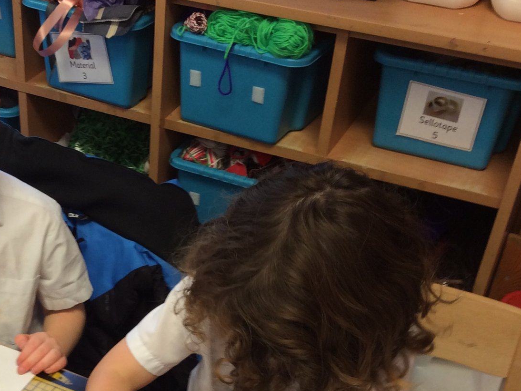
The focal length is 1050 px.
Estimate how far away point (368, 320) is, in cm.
100.2
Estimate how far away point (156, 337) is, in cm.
119.6
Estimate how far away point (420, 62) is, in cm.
165.1
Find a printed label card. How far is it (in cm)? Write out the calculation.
Pixel: (440, 116)
Edges: (402, 108), (479, 124)
Span in pixels = √((479 - 402)² + (124 - 108)²) = 79 px
True span ≈ 12.7 cm
Depth = focal length × true span / span in pixels = 1050 × 12.7 / 79 = 168.8 cm
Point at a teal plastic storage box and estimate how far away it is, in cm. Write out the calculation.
Pixel: (448, 106)
Edges: (380, 100), (520, 112)
Span in pixels = √((520 - 380)² + (112 - 100)²) = 141 px
True span ≈ 22.5 cm
Depth = focal length × true span / span in pixels = 1050 × 22.5 / 141 = 167.6 cm
